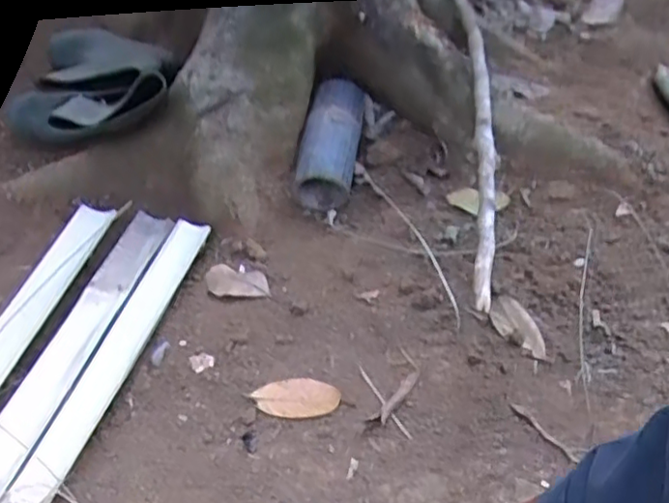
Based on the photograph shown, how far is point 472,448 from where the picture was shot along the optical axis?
0.762m

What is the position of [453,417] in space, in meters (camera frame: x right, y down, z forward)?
(0.145, 0.201, 0.796)

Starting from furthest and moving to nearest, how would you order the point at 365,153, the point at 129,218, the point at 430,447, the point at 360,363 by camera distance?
the point at 365,153 → the point at 129,218 → the point at 360,363 → the point at 430,447

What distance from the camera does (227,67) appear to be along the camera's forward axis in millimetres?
1025

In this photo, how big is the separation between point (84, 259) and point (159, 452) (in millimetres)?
325

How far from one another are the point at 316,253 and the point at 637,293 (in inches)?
18.50

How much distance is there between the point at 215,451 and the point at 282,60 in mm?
631

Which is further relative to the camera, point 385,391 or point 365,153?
point 365,153

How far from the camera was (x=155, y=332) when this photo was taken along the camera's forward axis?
907 mm

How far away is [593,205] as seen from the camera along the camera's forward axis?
1.068m

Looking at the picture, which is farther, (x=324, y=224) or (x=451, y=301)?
(x=324, y=224)

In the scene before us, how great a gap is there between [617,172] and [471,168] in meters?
0.240

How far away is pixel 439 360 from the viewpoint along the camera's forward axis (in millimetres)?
854

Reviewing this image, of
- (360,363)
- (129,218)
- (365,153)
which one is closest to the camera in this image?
(360,363)

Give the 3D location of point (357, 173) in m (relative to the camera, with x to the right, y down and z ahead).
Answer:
(0.039, -0.135, 1.141)

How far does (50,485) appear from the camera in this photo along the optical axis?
706 mm

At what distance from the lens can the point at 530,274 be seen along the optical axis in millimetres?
955

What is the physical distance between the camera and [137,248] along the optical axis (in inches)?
38.93

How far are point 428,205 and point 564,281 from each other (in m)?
0.251

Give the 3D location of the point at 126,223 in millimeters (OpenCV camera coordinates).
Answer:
(-335, -44, 1057)

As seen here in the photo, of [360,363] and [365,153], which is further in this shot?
[365,153]

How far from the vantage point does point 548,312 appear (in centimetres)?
91.1

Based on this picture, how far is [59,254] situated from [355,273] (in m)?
0.435
